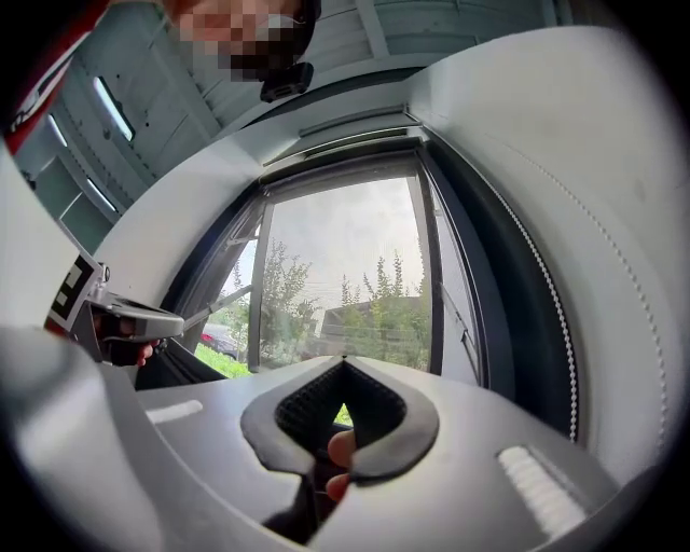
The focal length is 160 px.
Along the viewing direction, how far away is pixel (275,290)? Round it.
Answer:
24 inches.
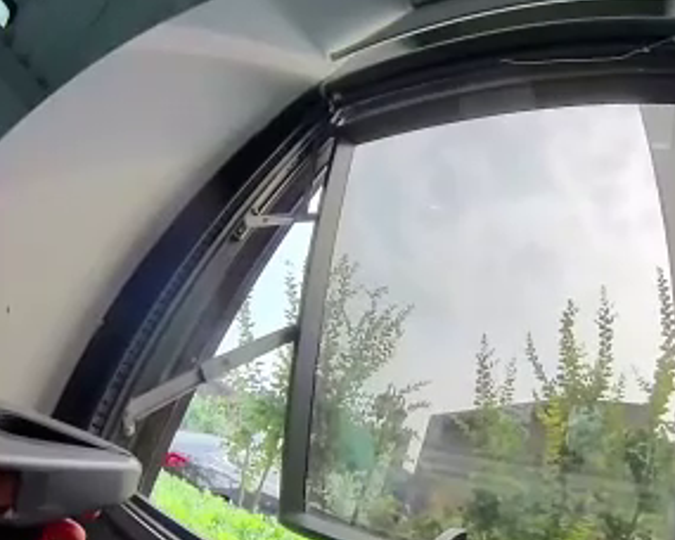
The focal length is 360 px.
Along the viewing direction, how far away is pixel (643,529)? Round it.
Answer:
10 inches.
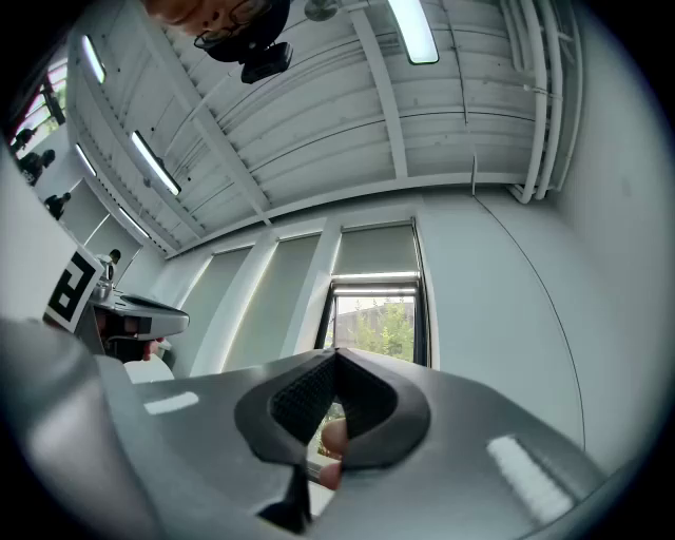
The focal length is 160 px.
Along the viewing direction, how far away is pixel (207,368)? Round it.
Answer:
41 inches.
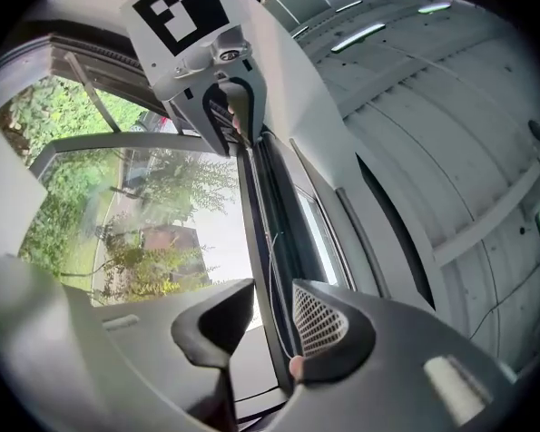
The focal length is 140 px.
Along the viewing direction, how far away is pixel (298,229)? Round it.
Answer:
10 inches.
